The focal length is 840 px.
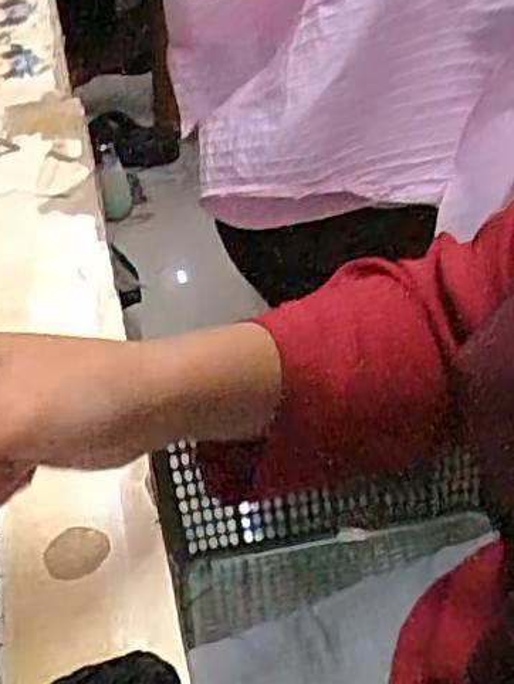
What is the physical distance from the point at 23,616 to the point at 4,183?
30.1 cm

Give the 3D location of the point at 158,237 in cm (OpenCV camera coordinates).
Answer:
(-20.9, -22.2, 178.8)

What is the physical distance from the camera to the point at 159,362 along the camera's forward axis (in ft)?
0.985

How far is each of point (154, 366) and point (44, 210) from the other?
27.7 cm

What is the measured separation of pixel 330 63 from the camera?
74.6 centimetres

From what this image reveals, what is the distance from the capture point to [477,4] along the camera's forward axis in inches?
30.23

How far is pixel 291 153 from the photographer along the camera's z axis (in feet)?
2.576

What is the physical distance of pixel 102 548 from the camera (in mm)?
369

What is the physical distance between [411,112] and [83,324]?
468 mm

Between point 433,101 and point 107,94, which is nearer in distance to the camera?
point 433,101

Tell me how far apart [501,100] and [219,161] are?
27.5 cm

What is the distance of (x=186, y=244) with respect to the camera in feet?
6.022

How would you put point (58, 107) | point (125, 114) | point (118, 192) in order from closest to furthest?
point (58, 107) → point (118, 192) → point (125, 114)

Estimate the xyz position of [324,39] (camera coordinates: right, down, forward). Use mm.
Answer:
(60, -271, 739)

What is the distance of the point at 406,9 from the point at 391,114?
0.328 feet

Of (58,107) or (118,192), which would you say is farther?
(118,192)

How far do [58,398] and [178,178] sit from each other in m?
1.586

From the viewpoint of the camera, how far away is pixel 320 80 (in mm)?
752

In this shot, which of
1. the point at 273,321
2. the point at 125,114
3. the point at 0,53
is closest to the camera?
the point at 273,321

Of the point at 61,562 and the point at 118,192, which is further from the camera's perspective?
the point at 118,192

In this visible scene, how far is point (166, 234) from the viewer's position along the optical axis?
1.795m

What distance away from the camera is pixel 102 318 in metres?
0.470

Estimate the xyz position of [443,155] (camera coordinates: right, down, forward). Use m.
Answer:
(0.190, -0.190, 0.843)
